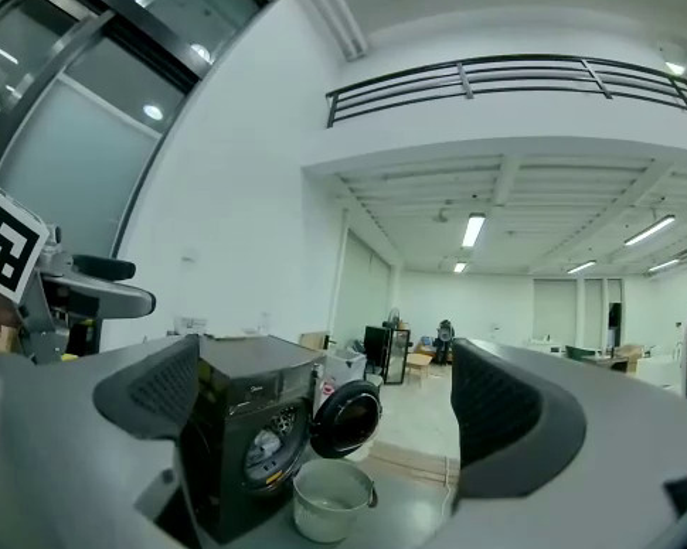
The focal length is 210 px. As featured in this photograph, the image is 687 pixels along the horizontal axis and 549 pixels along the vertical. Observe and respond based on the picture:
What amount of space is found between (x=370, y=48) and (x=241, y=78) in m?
2.54

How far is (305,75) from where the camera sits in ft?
5.72

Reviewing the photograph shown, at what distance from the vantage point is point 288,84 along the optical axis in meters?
1.55

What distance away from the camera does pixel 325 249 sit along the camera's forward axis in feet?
8.42

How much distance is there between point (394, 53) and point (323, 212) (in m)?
2.61

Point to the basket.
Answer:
[332, 503]

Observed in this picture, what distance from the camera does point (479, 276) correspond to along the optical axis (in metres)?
5.55

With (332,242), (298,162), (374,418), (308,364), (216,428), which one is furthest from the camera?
(332,242)

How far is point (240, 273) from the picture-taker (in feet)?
4.77

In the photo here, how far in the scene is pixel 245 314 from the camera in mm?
1548

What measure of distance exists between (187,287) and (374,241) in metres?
3.68

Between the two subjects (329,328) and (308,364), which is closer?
(308,364)

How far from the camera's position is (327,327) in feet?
9.12

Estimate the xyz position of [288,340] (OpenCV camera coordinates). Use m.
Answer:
(-0.536, 0.664, 2.061)

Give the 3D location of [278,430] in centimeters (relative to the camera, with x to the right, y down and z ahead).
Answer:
(-26.8, 70.1, 83.0)

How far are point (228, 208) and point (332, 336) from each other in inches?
87.92

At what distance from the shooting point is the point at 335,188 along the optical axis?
7.998 feet

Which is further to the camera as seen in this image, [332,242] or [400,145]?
[332,242]
